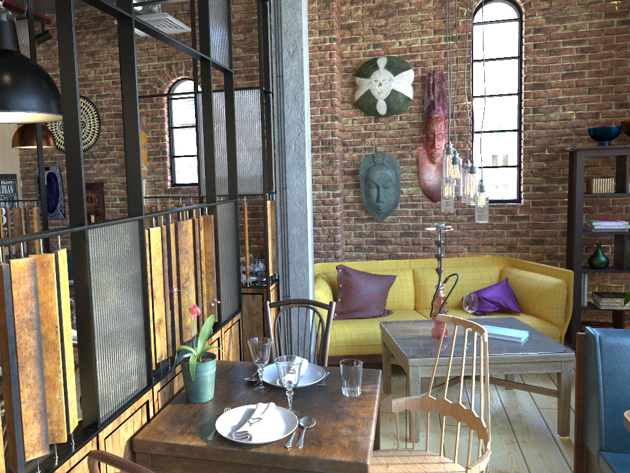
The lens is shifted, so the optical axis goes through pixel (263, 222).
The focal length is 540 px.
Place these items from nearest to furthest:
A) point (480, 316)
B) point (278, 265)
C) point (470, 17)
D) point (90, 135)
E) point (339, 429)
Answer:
point (339, 429) → point (278, 265) → point (480, 316) → point (470, 17) → point (90, 135)

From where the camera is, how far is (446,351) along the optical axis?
3087mm

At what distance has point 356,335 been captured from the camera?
4.00 m

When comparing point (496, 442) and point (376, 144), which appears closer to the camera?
point (496, 442)

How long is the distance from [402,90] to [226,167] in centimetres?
206

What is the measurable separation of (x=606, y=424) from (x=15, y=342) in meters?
2.30

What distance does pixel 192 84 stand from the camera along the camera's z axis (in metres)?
5.45

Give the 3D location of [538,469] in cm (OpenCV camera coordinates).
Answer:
(141, 126, 277)

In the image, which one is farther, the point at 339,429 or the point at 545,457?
the point at 545,457

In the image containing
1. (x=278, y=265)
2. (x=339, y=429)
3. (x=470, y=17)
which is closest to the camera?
(x=339, y=429)

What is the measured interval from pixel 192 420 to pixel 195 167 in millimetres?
3911

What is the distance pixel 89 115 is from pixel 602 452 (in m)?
5.07

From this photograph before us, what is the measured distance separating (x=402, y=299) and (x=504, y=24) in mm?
2517

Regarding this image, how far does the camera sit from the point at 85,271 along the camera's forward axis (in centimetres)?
153

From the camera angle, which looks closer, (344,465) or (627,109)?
(344,465)

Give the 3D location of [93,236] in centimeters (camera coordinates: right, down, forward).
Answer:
(-50, 4, 159)

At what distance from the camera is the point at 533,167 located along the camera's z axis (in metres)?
4.61

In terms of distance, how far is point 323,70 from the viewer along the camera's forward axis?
4.63m

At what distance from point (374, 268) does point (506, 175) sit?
143 cm

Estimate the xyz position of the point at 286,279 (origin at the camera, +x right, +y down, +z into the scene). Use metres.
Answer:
(0.16, 0.39, 3.69)

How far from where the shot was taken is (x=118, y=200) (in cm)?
567

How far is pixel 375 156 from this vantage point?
485cm

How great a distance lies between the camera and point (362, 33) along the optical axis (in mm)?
4869
